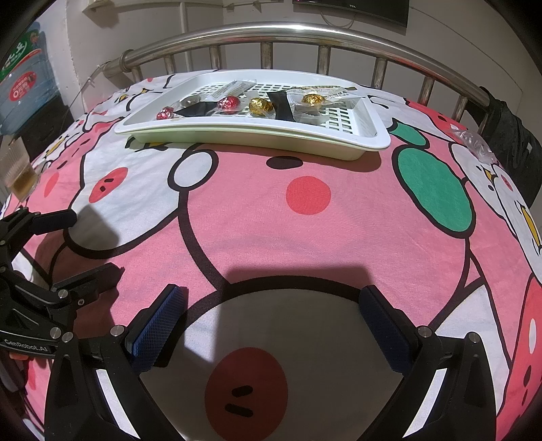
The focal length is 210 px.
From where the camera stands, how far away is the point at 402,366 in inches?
2.11

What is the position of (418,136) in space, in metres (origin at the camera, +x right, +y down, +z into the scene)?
(0.231, -0.140, 0.239)

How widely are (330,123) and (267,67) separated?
0.345 metres

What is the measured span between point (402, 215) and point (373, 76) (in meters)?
0.447

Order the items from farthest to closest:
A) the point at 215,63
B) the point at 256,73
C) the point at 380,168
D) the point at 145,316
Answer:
the point at 215,63 → the point at 256,73 → the point at 380,168 → the point at 145,316

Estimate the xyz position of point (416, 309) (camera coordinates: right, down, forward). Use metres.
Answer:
(0.095, 0.053, 0.102)

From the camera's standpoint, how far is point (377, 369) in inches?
3.28

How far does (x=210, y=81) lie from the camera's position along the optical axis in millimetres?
328

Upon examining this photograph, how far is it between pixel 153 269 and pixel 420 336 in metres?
0.149

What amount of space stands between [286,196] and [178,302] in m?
0.105

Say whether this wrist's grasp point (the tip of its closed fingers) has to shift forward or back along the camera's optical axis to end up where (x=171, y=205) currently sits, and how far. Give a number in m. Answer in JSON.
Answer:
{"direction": "forward", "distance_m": 0.023}

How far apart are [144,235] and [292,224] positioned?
109mm

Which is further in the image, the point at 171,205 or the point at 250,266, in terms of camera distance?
the point at 171,205

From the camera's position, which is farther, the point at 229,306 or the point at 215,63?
the point at 215,63

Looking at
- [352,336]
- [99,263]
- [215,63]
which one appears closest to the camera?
[352,336]

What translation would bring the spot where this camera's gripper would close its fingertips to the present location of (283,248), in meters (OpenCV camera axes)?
(0.008, -0.023, 0.001)

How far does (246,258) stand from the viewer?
0.126m

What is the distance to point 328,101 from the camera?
21.4 centimetres

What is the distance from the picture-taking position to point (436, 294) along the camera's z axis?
0.105 meters

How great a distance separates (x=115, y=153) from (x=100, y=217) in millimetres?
121

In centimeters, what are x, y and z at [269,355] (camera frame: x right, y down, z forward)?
(0.0, 6.6, 9.2)

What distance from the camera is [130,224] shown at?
5.56 inches

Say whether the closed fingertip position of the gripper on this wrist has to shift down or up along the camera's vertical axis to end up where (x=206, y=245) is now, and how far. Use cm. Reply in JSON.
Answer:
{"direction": "up", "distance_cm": 2.5}

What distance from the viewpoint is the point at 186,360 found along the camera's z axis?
3.47 inches

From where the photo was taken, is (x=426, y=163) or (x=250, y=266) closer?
(x=250, y=266)

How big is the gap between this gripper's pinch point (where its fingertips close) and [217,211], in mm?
64

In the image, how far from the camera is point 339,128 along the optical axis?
0.671 ft
